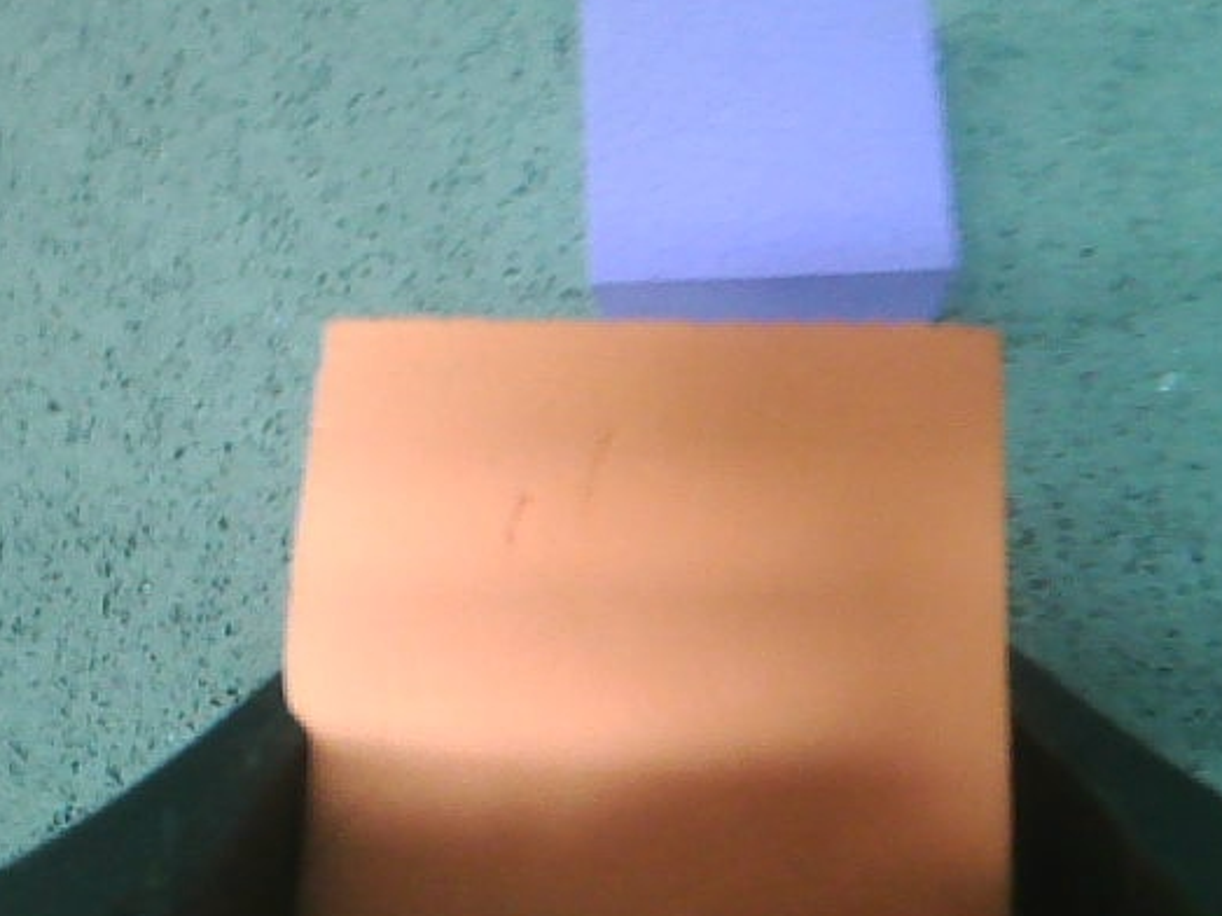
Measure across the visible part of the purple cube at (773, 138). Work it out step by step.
Actual size ≈ 6.0 cm
Edge pixels: (588, 146), (942, 132)
Size in pixels = √((942 − 588)² + (146 − 132)²) = 354 px
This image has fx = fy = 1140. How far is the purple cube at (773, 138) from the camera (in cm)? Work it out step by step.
Distance from the camera = focal length × actual size / size in pixels = 1140 × 6.0 / 354 = 19.3 cm
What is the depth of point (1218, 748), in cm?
22.1
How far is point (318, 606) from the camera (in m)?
0.097
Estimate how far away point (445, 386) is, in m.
0.099
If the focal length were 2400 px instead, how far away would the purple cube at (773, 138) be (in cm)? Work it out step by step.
Distance from the camera = focal length × actual size / size in pixels = 2400 × 6.0 / 354 = 40.7 cm
